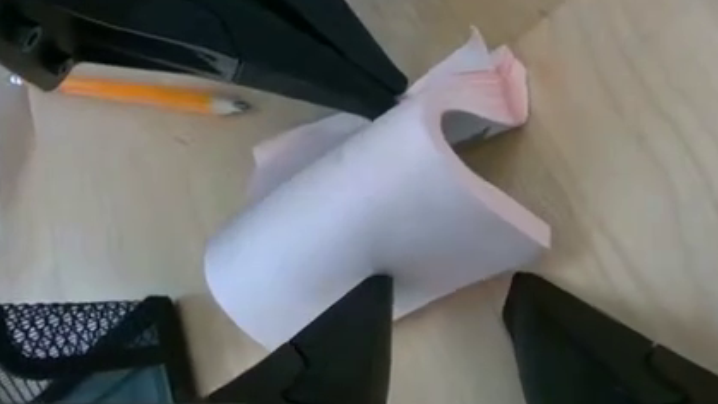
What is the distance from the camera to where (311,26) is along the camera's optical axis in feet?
0.404

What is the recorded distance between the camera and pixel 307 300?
0.377 ft

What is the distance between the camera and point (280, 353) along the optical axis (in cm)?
7.3

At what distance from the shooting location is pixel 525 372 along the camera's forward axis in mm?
101

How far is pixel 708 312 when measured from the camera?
84 mm

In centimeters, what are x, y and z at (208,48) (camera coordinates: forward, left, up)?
(11.6, 3.1, 3.1)

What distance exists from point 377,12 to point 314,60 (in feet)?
0.088

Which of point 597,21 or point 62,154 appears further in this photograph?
point 62,154

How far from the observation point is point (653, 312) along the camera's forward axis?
90 millimetres

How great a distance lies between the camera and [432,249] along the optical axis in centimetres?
10.1

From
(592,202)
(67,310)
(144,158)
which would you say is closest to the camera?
(592,202)

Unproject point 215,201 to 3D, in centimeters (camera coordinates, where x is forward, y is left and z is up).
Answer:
(17.5, 4.4, 0.0)

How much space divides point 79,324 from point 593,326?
14.2cm

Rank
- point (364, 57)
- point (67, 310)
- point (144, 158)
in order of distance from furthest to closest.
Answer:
point (144, 158)
point (67, 310)
point (364, 57)

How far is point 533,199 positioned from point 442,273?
23 millimetres

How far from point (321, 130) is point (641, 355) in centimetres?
9.2

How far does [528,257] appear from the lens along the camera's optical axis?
102mm

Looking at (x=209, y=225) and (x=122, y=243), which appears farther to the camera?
(x=122, y=243)

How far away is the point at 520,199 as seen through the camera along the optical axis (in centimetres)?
10.7

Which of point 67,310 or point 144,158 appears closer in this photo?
point 67,310

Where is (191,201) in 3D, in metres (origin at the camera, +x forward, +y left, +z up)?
(0.184, 0.054, 0.000)

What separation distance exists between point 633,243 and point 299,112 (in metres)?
0.094

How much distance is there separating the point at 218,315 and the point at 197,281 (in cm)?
1.5
